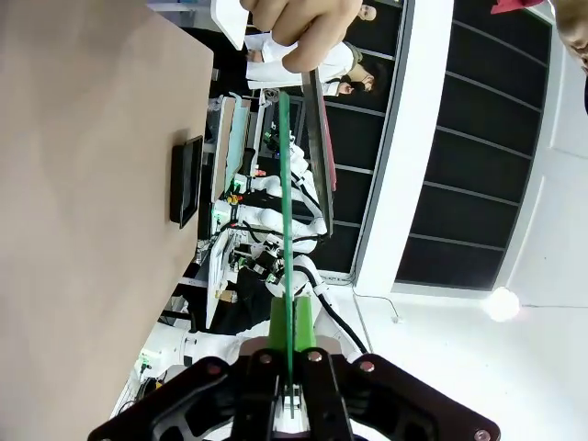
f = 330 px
Tell me: the spot at pixel (116, 84) or the spot at pixel (236, 30), which is nearer the camera?

the spot at pixel (116, 84)

What is the distance between the spot at pixel (508, 152) and the spot at pixel (416, 314), measured point to point?

approx. 10.2 feet

Do you think the spot at pixel (448, 84) or the spot at pixel (59, 270) is closer to the camera?

the spot at pixel (59, 270)

